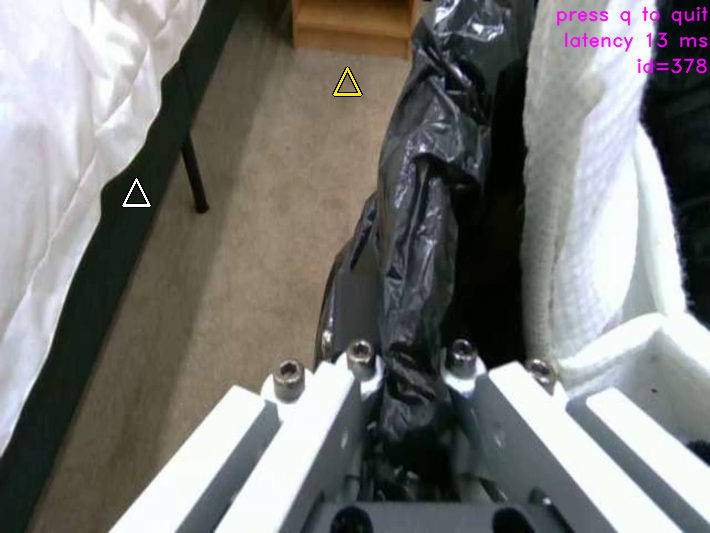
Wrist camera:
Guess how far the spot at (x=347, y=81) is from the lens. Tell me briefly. Close to 110.1 centimeters.
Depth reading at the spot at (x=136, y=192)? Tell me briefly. 47.4 centimeters or so.
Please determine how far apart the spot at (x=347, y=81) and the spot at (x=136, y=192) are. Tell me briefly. It comes to 76.8 centimeters.
